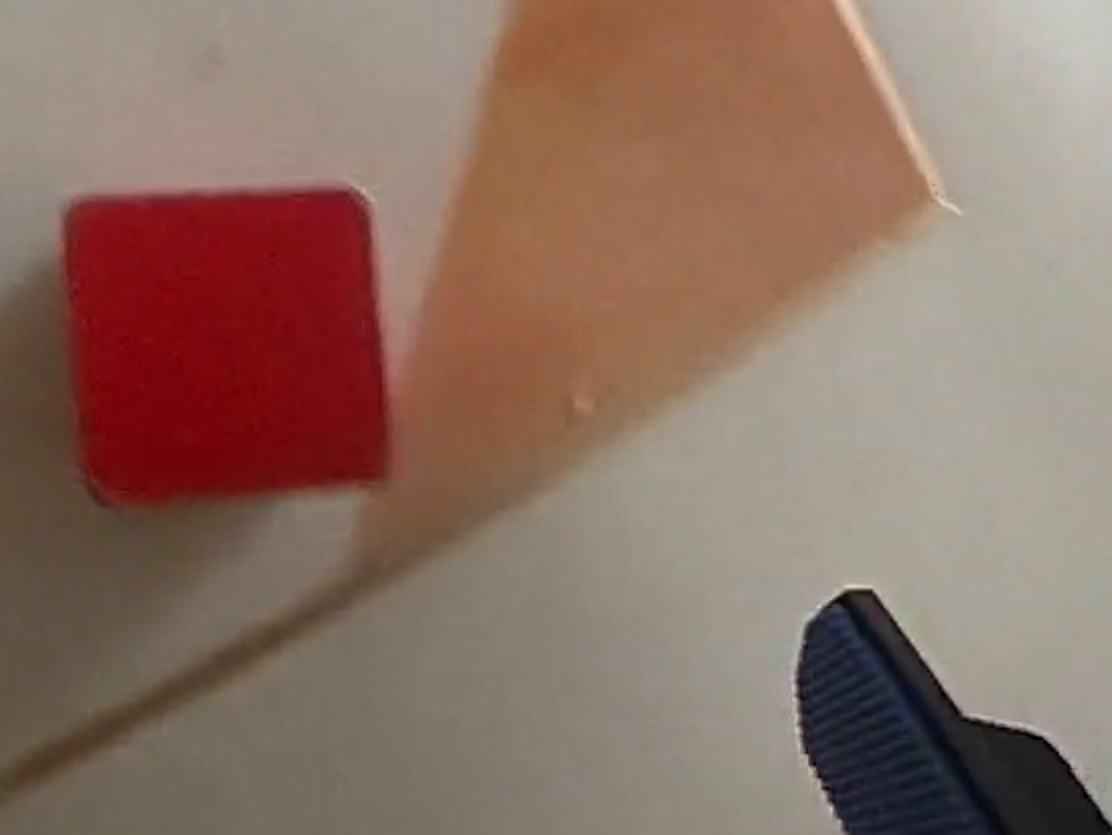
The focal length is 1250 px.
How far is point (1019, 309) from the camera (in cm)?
17.1
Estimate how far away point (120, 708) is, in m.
0.138
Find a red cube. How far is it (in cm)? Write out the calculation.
Pixel: (229, 345)
Edge pixels: (67, 354), (382, 337)
Apparent size = √((382 - 67)² + (354 - 337)²) = 315 px
Actual size ≈ 2.9 cm
Distance = focal length × actual size / apparent size = 1250 × 2.9 / 315 = 11.5 cm
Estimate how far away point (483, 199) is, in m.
0.151
